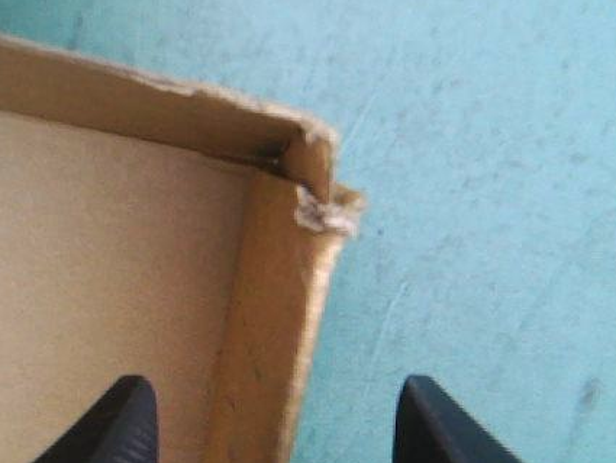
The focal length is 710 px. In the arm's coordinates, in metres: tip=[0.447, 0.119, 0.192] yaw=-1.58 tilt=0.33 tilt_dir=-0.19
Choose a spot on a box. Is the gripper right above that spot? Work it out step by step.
Box: pixel (39, 222)
Spot straight below the gripper: (246, 327)
Offset right in the picture ≈ -0.064 m
Offset up in the picture ≈ 0.032 m
Picture right, in the arm's axes = (cos(yaw), sin(yaw)) = (cos(-1.58), sin(-1.58)) = (-0.009, -1.000)
Picture up, in the arm's axes = (-sin(yaw), cos(yaw)) = (1.000, -0.009)
Move = offset right * picture right + offset up * picture up = -0.064 * (-0.009, -1.000) + 0.032 * (1.000, -0.009) = (0.033, 0.064) m
Target = tip + move = (0.447, 0.119) + (0.033, 0.064) = (0.480, 0.183) m
Length of the move = sqrt(0.033^2 + 0.064^2) = 0.072 m
Lined up (within 0.02 m)? 0.072 >= 0.02, so no
